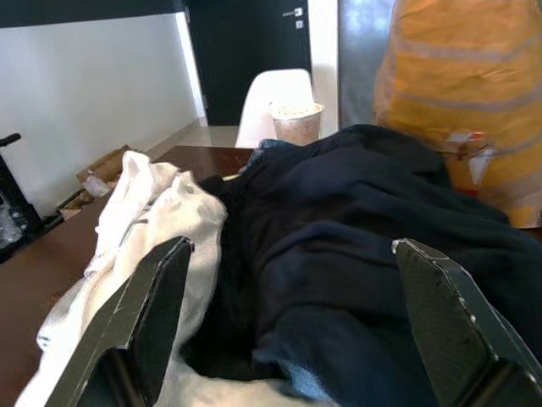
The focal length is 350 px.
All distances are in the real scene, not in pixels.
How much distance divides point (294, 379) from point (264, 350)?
0.076 ft

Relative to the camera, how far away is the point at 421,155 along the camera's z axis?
0.341m

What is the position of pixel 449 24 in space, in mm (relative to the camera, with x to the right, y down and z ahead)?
(156, -160, 307)

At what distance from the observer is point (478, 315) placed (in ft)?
0.240

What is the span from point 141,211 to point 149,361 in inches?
8.32

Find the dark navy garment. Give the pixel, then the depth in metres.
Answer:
[373, 247], 0.214 metres

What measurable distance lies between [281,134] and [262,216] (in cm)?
37.4

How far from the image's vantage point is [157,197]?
0.282m

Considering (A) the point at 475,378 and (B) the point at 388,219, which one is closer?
(A) the point at 475,378

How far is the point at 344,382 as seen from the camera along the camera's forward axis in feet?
0.489

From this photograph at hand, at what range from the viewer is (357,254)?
21.2cm

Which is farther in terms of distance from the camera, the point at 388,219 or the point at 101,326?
the point at 388,219

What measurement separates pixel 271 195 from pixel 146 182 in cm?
12.1

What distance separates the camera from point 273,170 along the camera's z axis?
1.264 ft

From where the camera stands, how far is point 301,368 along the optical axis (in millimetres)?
162

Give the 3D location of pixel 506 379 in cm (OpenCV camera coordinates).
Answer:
(4.3, 3.3, 6.5)

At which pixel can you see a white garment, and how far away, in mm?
(161, 220), 254 mm

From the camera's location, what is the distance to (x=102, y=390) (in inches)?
2.58

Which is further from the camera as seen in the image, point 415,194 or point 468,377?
point 415,194
